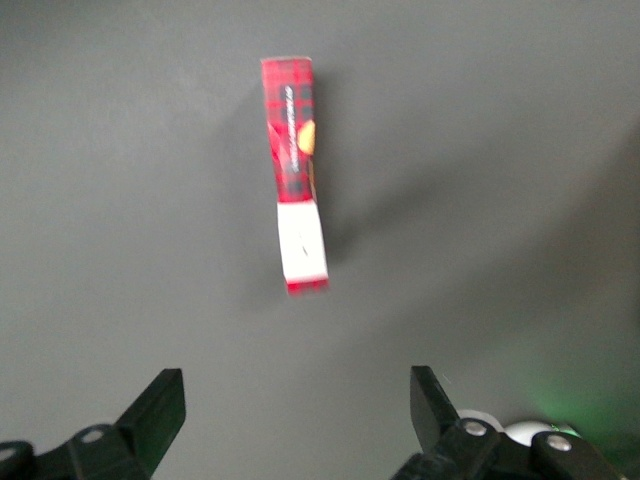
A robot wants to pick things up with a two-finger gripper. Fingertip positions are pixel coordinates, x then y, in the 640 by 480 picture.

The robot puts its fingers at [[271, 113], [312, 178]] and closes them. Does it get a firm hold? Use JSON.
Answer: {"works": false, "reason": "too_narrow"}

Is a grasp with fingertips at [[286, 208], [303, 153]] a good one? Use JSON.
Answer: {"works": false, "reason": "too_narrow"}

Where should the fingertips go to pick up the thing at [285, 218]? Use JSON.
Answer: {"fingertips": [[265, 184], [323, 178]]}

